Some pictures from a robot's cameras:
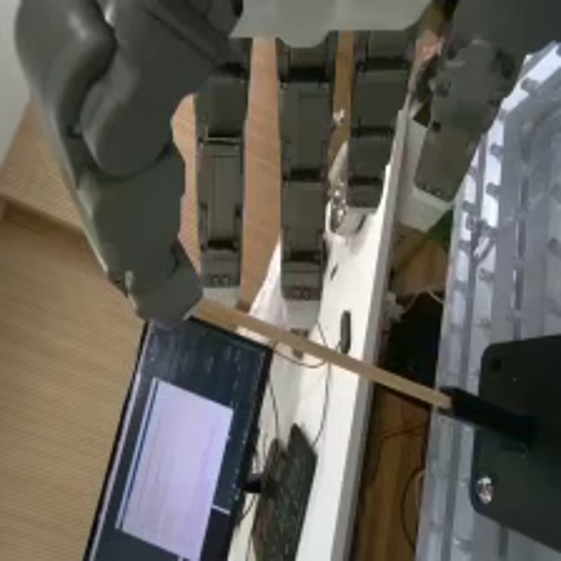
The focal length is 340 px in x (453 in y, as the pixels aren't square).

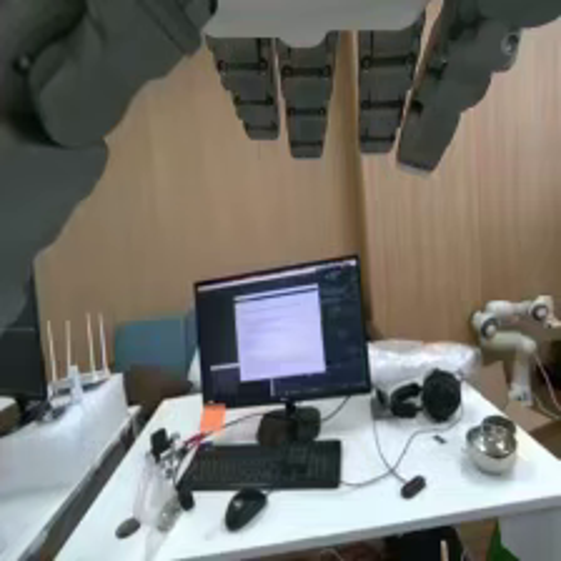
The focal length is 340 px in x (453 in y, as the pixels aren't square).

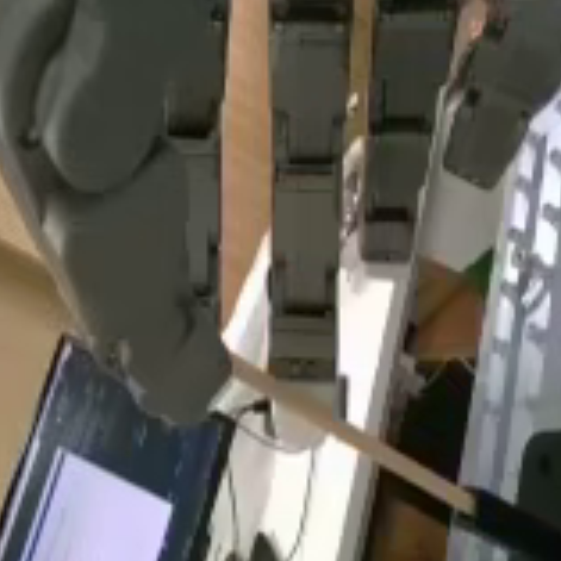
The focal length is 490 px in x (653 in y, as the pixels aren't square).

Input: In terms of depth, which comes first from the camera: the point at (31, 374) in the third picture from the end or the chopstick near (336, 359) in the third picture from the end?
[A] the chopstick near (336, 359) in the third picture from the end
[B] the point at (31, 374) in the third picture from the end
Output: A
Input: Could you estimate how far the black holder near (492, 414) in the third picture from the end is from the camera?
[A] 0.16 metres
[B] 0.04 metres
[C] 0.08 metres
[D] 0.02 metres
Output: A
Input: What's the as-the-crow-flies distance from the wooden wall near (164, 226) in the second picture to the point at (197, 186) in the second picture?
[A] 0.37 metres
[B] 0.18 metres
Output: A
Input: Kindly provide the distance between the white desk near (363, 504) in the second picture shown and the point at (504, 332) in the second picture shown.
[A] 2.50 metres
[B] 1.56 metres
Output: A
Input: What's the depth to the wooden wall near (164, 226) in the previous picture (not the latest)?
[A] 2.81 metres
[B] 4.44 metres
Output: A
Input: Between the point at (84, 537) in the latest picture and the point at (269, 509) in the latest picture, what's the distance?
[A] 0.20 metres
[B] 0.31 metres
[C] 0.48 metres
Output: B
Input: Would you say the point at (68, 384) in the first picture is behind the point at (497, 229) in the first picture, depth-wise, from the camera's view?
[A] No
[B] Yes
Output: B
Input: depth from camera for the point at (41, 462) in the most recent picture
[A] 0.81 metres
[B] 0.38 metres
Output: A
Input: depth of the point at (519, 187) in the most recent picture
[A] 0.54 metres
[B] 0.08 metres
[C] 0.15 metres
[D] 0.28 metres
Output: D
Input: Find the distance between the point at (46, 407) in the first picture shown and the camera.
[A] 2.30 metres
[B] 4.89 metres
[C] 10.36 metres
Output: A
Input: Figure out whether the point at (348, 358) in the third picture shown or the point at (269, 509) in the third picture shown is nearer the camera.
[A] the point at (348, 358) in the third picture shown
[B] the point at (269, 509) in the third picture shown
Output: A
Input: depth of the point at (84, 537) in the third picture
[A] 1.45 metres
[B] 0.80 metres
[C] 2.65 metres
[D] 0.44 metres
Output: B
